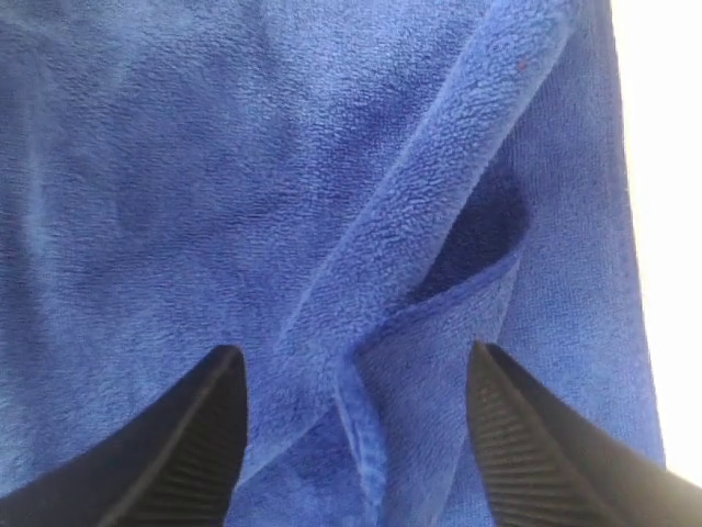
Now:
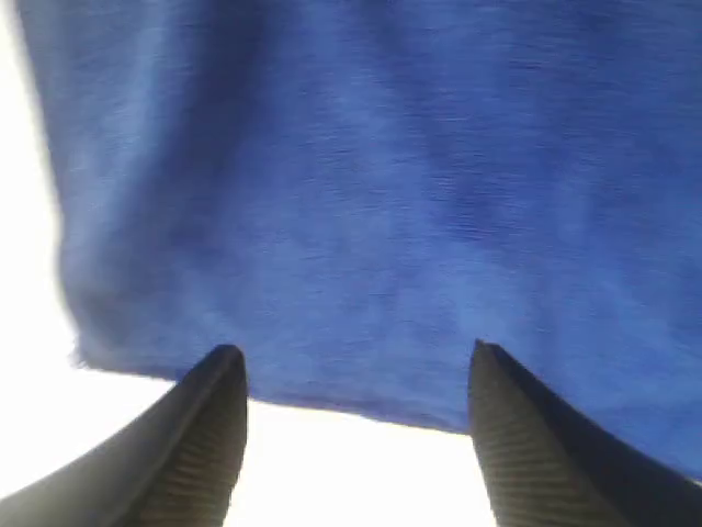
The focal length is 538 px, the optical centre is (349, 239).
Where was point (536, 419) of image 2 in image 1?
on the gripper
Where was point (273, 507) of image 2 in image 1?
out of view
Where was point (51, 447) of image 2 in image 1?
out of view
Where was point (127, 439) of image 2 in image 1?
on the gripper
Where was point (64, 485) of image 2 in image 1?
on the gripper
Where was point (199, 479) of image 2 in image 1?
on the gripper
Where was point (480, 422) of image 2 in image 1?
on the gripper
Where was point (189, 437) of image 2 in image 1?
on the gripper
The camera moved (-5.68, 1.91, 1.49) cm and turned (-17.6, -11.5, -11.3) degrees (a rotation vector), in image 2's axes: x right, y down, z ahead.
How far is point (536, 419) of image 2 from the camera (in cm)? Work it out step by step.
Same point in image 1: it moves with the camera, so can't triangulate
Depth: about 9.0 cm
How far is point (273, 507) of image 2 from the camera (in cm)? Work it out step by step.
Same point in image 1: out of view, so can't triangulate
Depth: about 23.9 cm
